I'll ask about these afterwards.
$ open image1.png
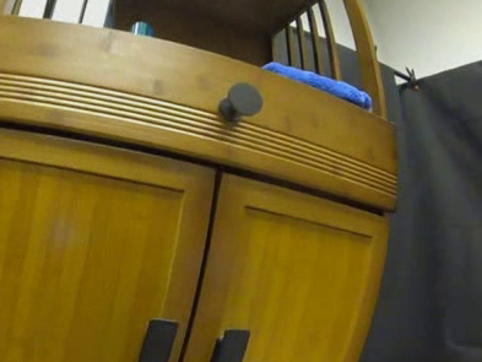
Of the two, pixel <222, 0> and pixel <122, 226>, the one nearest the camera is pixel <122, 226>.
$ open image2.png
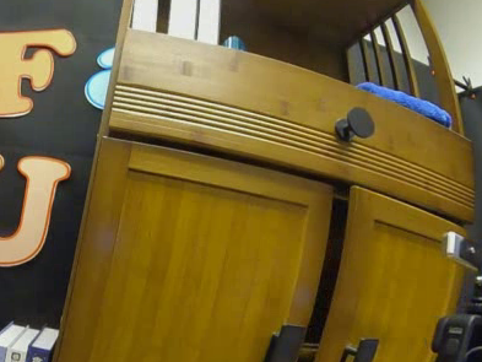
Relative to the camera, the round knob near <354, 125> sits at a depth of 18 in.
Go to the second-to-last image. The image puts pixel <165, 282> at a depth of 15 in.
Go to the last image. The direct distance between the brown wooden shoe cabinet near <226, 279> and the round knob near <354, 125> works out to 10 in.
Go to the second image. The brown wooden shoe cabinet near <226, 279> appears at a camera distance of 16 in.
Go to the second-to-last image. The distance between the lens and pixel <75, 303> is 14 in.
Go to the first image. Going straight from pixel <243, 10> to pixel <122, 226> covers 29 in.
